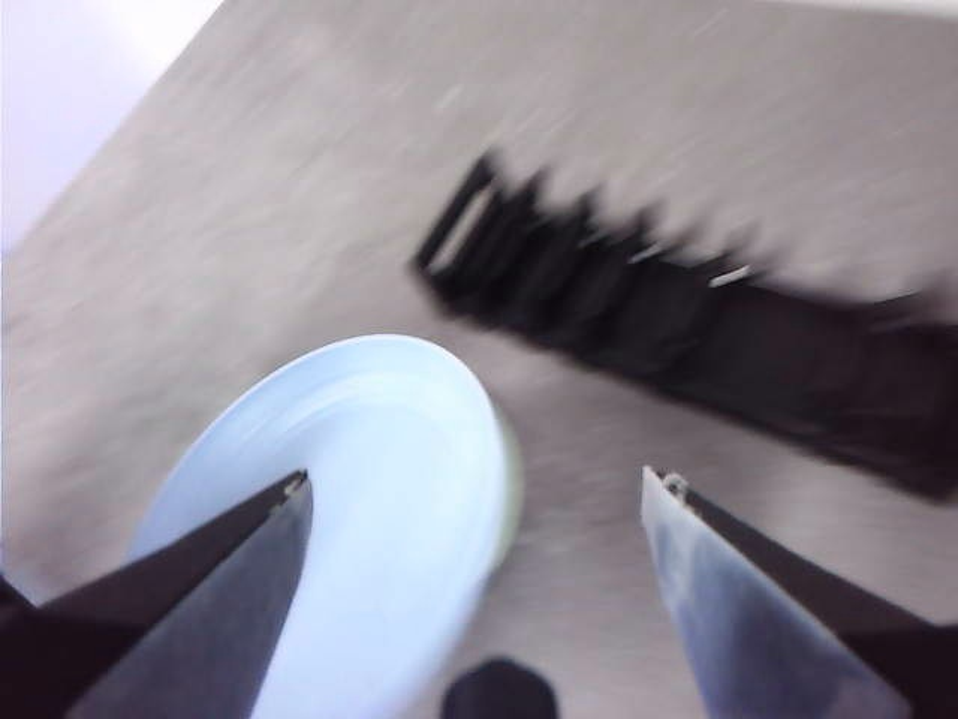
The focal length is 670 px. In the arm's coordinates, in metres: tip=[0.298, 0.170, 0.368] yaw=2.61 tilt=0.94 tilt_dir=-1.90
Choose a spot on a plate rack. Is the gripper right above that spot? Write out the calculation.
Plate rack: pixel (675, 331)
Going straight down, the gripper lands at: (627, 678)
Gap right in the picture ≈ 0.059 m
Gap up in the picture ≈ 0.220 m
Picture right, in the arm's axes = (cos(yaw), sin(yaw)) = (cos(2.61), sin(2.61)) = (-0.862, 0.507)
Picture up, in the arm's axes = (-sin(yaw), cos(yaw)) = (-0.507, -0.862)
Move = gap right × picture right + gap up × picture up = 0.059 × (-0.862, 0.507) + 0.220 × (-0.507, -0.862) = (-0.162, -0.160) m
Target = tip + move = (0.298, 0.170) + (-0.162, -0.160) = (0.136, 0.010) m
Length of the move = √((-0.162)² + (-0.160)²) = 0.228 m
Lined up (within 0.02 m)? 0.228 ≥ 0.02, so no
